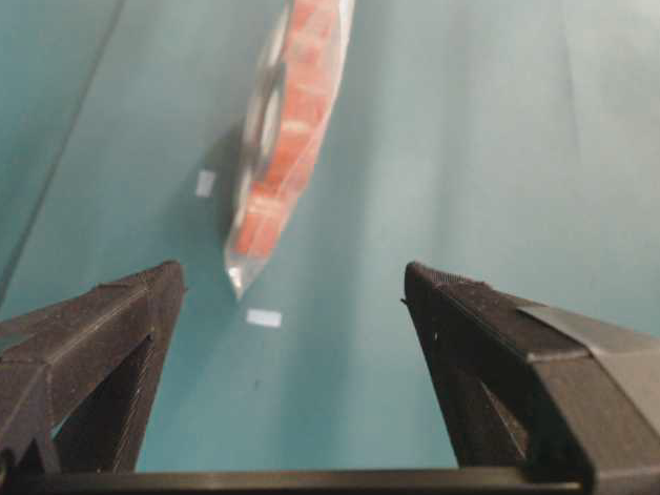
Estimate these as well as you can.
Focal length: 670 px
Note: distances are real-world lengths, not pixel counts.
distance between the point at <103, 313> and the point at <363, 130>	322 millimeters
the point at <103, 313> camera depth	104 millimeters
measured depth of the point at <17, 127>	353 millimeters
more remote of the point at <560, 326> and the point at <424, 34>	the point at <424, 34>
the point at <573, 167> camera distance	432 millimeters
